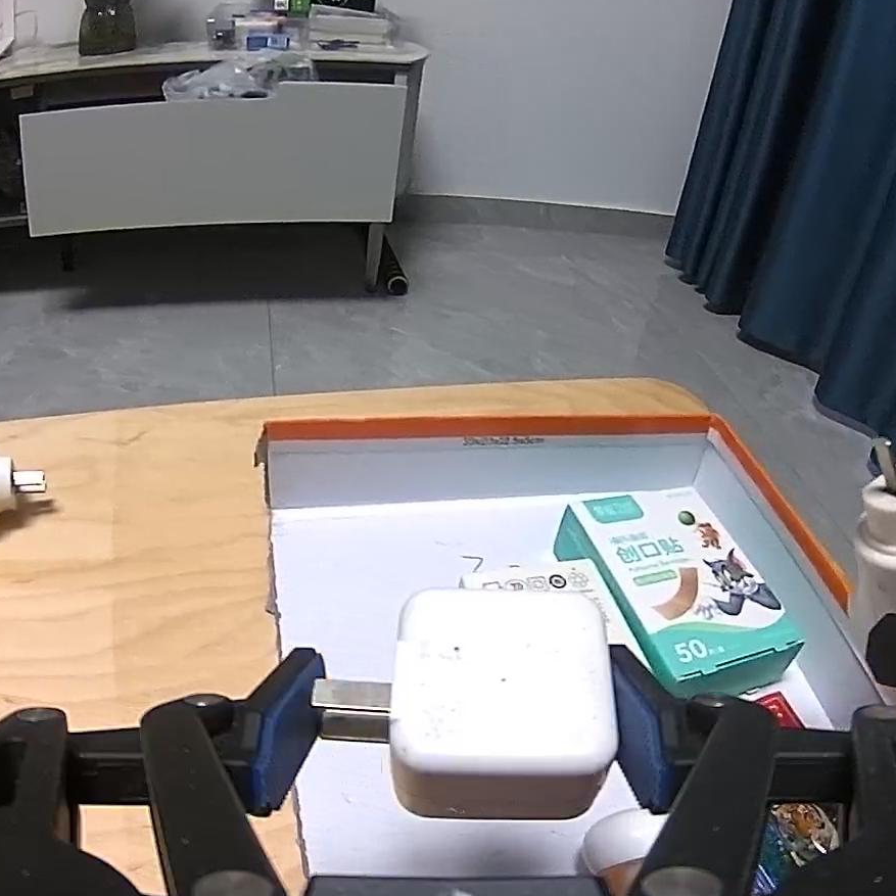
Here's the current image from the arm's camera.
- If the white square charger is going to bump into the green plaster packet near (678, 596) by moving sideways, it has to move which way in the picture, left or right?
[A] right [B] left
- A
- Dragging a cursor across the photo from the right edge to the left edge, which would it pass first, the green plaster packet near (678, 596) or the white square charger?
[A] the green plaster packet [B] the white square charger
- A
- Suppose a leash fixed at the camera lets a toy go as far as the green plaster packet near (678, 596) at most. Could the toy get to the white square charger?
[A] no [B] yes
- B
